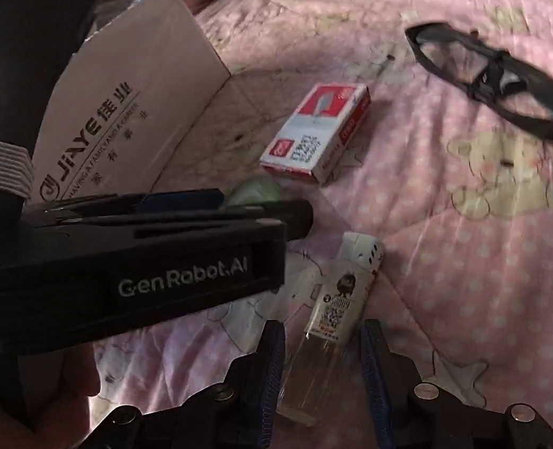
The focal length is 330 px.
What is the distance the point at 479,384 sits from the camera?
0.09m

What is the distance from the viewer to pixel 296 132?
0.594 ft

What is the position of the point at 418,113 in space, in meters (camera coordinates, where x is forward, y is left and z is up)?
(0.168, -0.080, 0.065)

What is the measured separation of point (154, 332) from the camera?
0.554 ft

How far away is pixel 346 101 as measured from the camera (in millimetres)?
176

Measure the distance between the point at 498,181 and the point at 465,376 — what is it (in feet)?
0.29

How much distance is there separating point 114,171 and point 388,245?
19.8 cm

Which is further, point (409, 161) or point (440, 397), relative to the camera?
point (409, 161)

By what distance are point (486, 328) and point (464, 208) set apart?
54 mm

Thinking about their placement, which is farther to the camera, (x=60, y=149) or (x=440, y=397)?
(x=60, y=149)

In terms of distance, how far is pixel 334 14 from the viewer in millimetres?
300

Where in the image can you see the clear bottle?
[331,328]

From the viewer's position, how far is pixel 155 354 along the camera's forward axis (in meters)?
0.16

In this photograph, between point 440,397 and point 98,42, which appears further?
point 98,42

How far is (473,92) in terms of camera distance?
0.504 ft

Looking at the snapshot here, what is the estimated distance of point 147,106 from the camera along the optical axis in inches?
9.32

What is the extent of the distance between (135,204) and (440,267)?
14.7 centimetres

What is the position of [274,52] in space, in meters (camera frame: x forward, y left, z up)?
(0.299, 0.007, 0.175)
